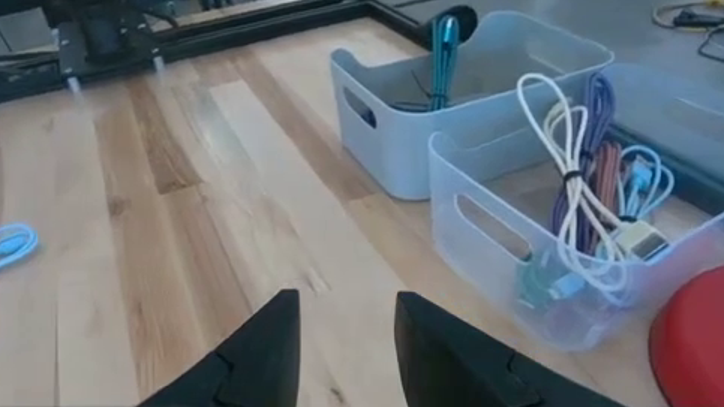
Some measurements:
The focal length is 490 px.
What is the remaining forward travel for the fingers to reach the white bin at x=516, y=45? 0.383 m
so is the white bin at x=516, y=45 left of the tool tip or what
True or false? false
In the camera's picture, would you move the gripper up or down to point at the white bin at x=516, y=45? up
